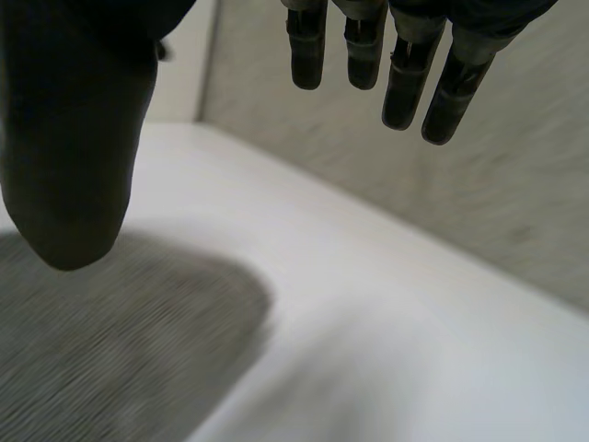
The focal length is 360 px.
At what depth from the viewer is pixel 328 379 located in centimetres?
28.5

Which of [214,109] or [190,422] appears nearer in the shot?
[190,422]

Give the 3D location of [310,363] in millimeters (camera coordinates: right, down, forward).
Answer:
(16, 119, 297)

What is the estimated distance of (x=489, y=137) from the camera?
56.5cm

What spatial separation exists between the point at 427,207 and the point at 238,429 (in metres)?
0.52

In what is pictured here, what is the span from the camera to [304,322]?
13.45 inches

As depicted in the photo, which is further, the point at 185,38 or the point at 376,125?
the point at 185,38

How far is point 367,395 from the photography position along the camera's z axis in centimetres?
28.1

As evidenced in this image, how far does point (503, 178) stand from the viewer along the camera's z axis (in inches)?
22.14

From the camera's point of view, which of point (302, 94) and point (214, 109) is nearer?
point (302, 94)

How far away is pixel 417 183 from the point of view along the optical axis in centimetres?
64.6

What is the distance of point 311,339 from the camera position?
323 mm

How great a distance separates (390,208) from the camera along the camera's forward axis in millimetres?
685

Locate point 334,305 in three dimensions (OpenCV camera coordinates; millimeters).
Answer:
(45, 91, 381)

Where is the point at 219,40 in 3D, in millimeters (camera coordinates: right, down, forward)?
(-175, -431, 878)

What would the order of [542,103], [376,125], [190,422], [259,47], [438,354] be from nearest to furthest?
[190,422], [438,354], [542,103], [376,125], [259,47]

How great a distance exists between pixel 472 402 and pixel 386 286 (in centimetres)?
16.5

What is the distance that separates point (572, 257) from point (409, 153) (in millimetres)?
292

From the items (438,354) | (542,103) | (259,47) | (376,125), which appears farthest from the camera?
(259,47)

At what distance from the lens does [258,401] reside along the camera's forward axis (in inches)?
9.88

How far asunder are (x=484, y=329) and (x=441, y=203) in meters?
0.27

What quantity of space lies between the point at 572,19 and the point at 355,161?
0.37 m

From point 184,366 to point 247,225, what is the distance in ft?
0.85
